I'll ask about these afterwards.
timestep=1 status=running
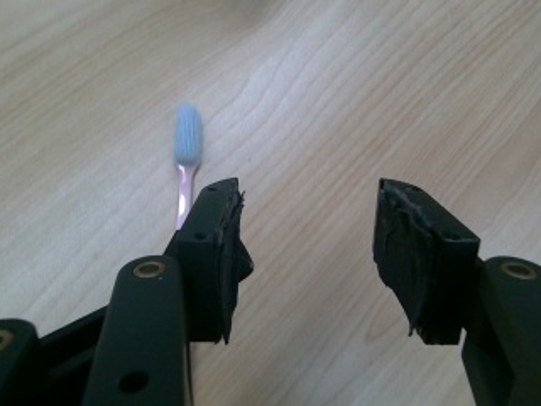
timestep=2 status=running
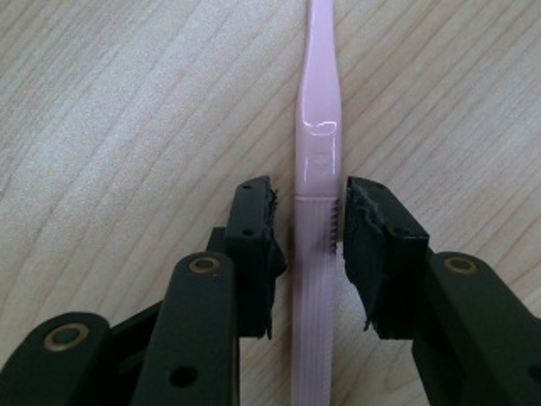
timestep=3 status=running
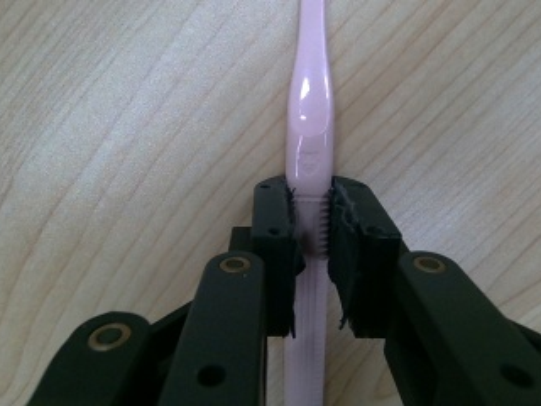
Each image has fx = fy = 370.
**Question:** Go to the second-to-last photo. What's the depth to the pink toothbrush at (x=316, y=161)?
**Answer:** ~8.9 cm

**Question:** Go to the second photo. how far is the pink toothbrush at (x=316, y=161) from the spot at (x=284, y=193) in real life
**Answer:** ~1.3 cm

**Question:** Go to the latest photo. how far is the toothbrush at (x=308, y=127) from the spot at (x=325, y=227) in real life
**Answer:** ~2.5 cm

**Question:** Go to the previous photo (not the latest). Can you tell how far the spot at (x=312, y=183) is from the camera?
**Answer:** ~9.0 cm

